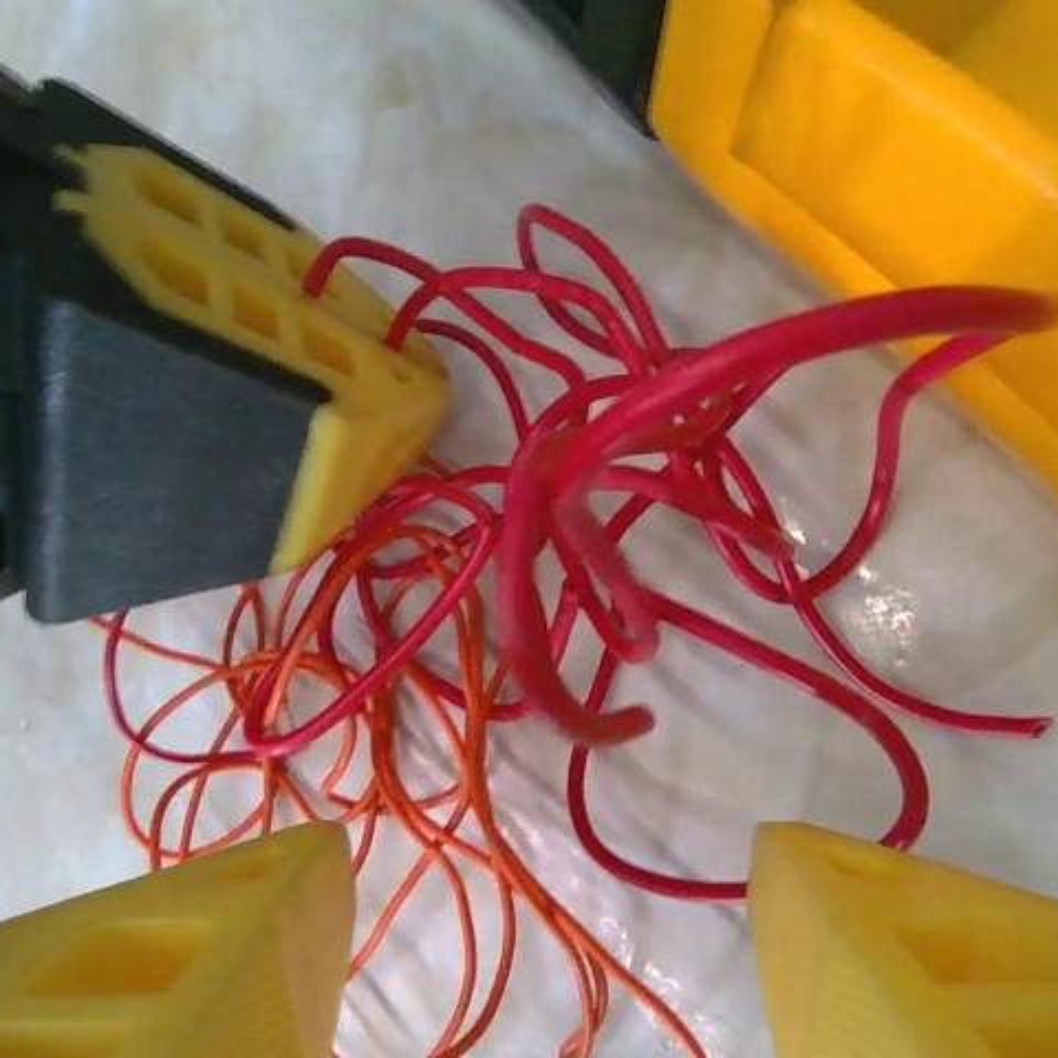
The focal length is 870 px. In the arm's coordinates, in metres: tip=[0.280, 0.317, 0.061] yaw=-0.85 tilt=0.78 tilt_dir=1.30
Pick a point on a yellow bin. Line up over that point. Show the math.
Yellow bin: pixel (1048, 144)
Going straight down, the gripper lands at: (693, 813)
Gap right in the image ≈ 0.053 m
Gap up in the image ≈ 0.069 m
Image right, in the arm's axes = (cos(yaw), sin(yaw)) = (cos(-0.85), sin(-0.85)) = (0.660, -0.751)
Image up, in the arm's axes = (-sin(yaw), cos(yaw)) = (0.751, 0.660)
Move = gap right × image right + gap up × image up = 0.053 × (0.660, -0.751) + 0.069 × (0.751, 0.660) = (0.087, 0.006) m
Goal = tip + move = (0.280, 0.317) + (0.087, 0.006) = (0.367, 0.323) m
Length of the move = √(0.087² + 0.006²) = 0.087 m
Lined up before the move (within 0.02 m)? 0.087 ≥ 0.02, so no
